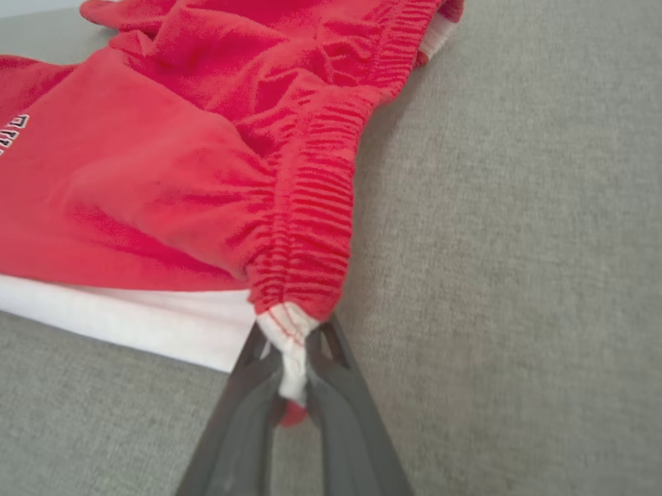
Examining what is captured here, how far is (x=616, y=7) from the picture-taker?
20.1cm

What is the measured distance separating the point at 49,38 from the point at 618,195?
37.4 cm

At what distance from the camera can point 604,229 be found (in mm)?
126

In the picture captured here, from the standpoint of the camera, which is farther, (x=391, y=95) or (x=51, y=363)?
(x=391, y=95)

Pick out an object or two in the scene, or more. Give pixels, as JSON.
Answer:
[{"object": "gathered waistband", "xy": [310, 207]}]

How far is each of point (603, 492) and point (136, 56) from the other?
25.2cm

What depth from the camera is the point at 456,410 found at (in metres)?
0.10

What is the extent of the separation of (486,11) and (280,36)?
0.11 m

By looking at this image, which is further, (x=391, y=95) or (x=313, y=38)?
(x=313, y=38)

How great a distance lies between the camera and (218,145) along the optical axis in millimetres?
128

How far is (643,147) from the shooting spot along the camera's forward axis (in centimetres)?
14.2

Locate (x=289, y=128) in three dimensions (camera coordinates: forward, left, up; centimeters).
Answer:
(13.7, 1.4, 4.1)

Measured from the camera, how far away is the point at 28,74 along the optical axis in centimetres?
21.4

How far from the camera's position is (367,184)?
5.85 inches

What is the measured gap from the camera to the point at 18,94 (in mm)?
207

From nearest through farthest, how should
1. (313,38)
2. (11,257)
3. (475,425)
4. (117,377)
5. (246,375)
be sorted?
1. (246,375)
2. (475,425)
3. (117,377)
4. (11,257)
5. (313,38)

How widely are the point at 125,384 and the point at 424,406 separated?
0.09 m

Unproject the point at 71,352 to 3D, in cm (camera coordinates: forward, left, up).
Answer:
(13.0, 8.9, -3.6)
